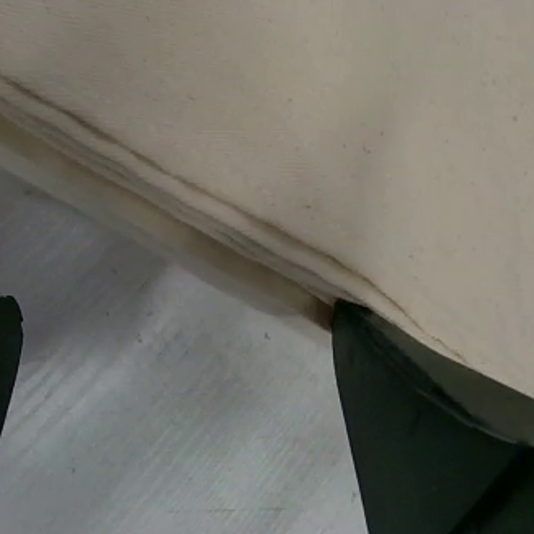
Aligning the TCP with the cloth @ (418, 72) requires a shift to the right.
The gripper's remaining advance to be level with the cloth is 9.4 cm.
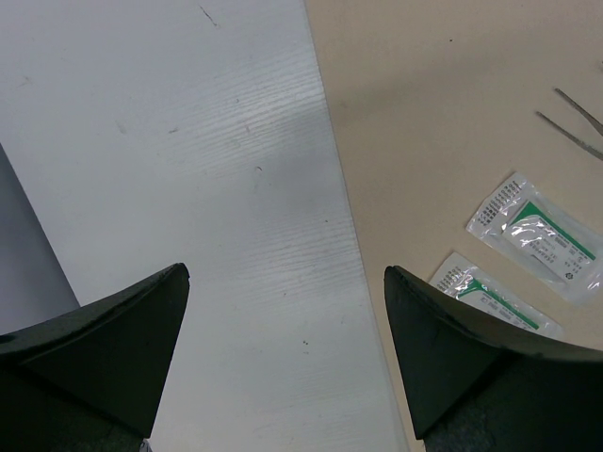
Aligning the TCP with the tweezers requires a shift to the right.
The gripper's remaining advance to be level with the tweezers is 15.0 cm.
